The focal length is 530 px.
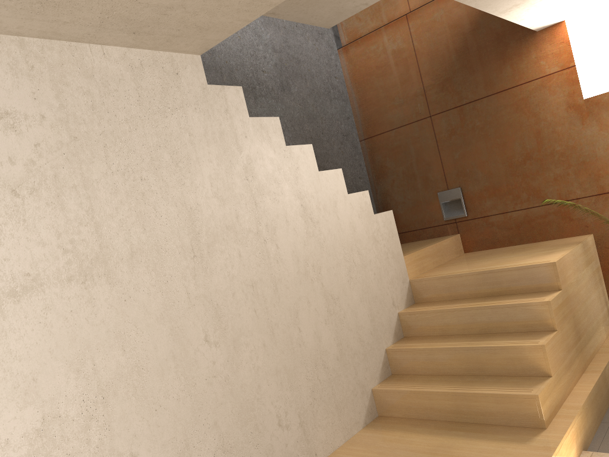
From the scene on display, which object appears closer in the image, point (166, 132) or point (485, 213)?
point (166, 132)

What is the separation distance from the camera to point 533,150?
13.7 feet

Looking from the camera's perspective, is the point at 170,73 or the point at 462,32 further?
the point at 462,32

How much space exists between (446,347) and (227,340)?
1.44 metres

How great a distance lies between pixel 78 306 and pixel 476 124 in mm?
3520

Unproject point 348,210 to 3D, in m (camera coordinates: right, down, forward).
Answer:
(0.30, -0.12, 3.55)

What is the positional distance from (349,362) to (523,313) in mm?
1096

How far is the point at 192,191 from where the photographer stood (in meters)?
2.62

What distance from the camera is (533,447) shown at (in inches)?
101

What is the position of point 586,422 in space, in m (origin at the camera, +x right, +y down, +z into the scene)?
(1.53, 1.05, 2.86)

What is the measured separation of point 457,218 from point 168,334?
10.1ft

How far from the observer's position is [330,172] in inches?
137

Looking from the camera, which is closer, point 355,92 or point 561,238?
point 561,238

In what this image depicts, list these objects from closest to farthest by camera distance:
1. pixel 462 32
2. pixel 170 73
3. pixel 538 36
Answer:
pixel 170 73 < pixel 538 36 < pixel 462 32

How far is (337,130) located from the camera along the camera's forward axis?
4.98m

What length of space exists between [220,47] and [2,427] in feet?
10.1

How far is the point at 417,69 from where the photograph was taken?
15.4ft

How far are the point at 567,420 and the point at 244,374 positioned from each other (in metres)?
1.69

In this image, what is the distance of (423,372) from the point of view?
342 cm

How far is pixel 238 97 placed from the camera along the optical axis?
2.97 metres

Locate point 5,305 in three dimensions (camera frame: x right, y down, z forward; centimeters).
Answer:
(-109, 28, 192)

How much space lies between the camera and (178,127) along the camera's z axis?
262 cm

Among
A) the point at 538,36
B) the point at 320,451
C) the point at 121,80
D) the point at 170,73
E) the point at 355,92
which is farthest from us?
the point at 355,92
